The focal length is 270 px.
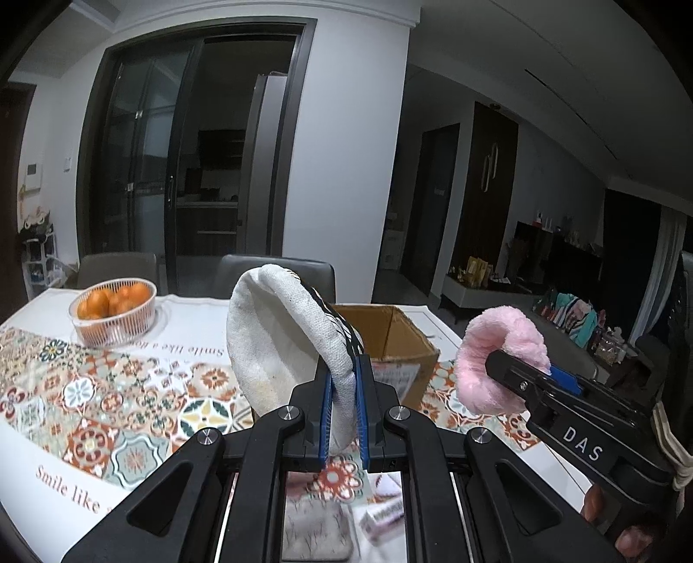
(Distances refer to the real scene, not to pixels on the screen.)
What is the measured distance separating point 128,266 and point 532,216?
3.66 metres

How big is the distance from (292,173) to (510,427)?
4.768ft

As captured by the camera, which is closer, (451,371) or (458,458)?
(458,458)

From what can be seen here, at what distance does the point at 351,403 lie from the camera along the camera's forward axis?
0.347 feet

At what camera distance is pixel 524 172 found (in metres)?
2.33

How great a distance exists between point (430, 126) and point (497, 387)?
373.0cm

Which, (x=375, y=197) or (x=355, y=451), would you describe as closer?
(x=355, y=451)

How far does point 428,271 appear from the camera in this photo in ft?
10.30

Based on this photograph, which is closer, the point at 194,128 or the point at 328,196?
the point at 328,196

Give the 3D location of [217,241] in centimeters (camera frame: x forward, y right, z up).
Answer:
(309.4, -161.3, 67.8)

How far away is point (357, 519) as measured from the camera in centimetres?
22.8

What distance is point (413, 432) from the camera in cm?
6.8

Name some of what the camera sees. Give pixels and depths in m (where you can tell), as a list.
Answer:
- open cardboard box (390,334): 0.450 m
- white-lined oven mitt (277,341): 0.142 m
- small packet (386,515): 0.198 m
- patterned tablecloth (86,389)
- grey patterned cloth (316,532)

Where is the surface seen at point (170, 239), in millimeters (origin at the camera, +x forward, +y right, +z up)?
(1416, -1098, 352)

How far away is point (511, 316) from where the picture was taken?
0.15 metres

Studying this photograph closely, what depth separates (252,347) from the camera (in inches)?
5.90

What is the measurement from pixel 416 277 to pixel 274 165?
8.294 feet

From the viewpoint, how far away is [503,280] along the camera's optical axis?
97.66 inches
